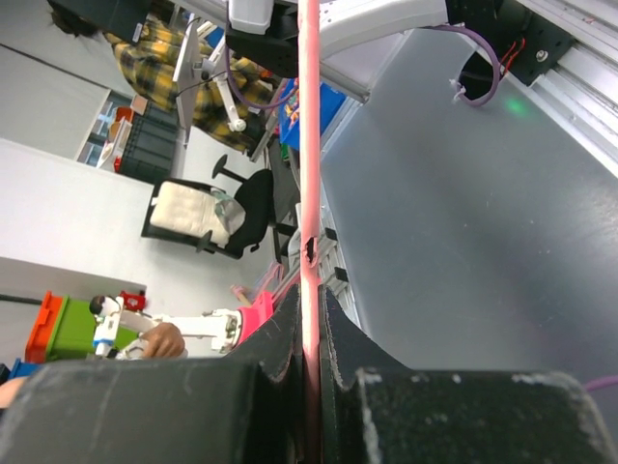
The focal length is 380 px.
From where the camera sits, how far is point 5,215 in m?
2.30

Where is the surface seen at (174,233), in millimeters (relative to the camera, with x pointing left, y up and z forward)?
(926, 29, 2468)

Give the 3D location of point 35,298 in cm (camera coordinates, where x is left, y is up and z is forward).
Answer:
(168.0, -35.9, 224.0)

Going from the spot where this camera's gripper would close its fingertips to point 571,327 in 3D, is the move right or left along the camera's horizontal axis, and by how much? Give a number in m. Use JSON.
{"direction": "right", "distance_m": 0.257}

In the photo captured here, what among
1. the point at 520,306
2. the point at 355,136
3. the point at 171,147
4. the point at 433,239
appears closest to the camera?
the point at 520,306

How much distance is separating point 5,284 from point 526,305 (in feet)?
8.85

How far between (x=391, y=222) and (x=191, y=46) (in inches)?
31.43

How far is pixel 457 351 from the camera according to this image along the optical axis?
18.96 inches

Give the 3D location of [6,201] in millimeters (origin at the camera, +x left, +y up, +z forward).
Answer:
(1945, 228, 2351)

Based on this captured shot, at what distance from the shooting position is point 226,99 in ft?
4.32

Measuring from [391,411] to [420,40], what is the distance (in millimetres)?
840

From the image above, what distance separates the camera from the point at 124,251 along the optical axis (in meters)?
2.49

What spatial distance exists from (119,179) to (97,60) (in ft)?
5.61

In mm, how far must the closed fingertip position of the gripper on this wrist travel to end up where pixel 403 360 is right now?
117

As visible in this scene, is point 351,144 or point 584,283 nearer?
point 584,283

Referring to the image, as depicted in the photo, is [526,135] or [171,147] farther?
[171,147]

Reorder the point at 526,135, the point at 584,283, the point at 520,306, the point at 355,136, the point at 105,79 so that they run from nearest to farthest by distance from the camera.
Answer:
1. the point at 584,283
2. the point at 520,306
3. the point at 526,135
4. the point at 355,136
5. the point at 105,79

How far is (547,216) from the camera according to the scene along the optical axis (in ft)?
1.41

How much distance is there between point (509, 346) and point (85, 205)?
2.82 metres

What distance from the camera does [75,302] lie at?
207.2 cm

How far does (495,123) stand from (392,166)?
0.697 ft

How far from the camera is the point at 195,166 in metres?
3.18

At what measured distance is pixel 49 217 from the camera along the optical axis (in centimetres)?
240.9

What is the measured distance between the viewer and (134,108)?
3.29m

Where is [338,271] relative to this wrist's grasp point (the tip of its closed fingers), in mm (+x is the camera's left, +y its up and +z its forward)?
(-44, -47, 599)

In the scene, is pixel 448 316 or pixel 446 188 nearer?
pixel 448 316

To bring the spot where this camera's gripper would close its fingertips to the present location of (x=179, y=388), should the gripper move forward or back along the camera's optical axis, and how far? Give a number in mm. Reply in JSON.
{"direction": "back", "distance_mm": 118}
